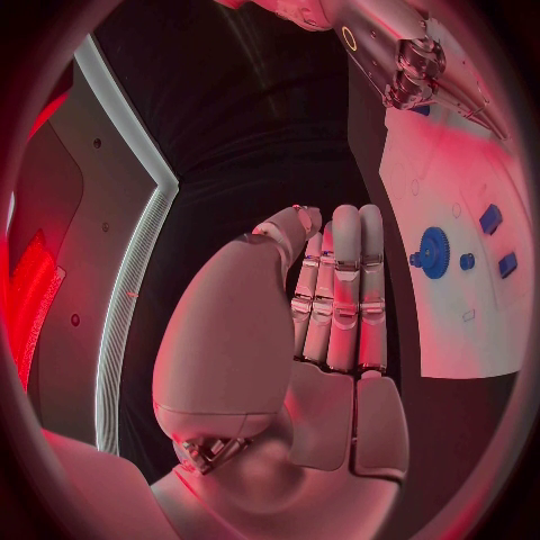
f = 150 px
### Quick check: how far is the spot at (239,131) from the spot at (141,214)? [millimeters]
The spot at (239,131) and the spot at (141,214) are 1278 millimeters apart.

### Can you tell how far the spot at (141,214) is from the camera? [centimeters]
The spot at (141,214) has a depth from the camera of 128.5 centimeters.

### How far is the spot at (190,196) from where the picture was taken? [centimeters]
The spot at (190,196) sits 140.9 centimeters from the camera.

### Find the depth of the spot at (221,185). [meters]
The spot at (221,185) has a depth from the camera of 1.237 meters.

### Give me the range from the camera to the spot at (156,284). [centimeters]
Seen from the camera, the spot at (156,284) lies at a depth of 119.6 centimeters.

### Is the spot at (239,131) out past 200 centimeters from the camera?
No.

